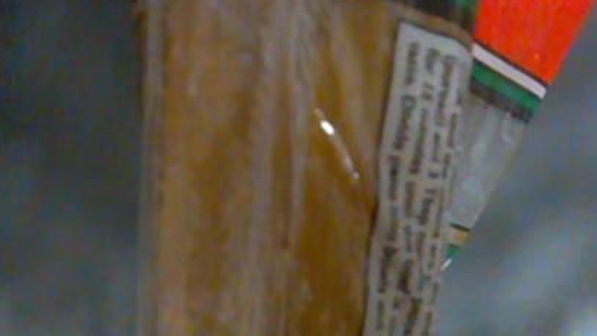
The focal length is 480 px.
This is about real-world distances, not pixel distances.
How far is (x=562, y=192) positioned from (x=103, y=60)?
11.2 centimetres

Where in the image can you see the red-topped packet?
(272, 216)

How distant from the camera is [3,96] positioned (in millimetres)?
113

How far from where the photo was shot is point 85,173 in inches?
4.54

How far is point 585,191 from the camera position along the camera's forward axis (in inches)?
4.41

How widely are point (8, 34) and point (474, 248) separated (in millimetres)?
121

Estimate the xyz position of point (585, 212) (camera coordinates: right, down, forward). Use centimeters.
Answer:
(6.9, 1.1, 11.3)

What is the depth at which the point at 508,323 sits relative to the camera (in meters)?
0.12

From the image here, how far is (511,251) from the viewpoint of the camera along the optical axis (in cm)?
11.5

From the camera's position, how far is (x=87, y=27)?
110 millimetres

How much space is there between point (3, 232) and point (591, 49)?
0.479 feet

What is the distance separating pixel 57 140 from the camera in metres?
0.11

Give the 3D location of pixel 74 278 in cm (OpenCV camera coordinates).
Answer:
(-5.7, 2.8, 12.0)

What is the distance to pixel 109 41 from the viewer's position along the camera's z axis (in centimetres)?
11.0

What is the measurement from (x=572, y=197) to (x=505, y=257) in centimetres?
2.1
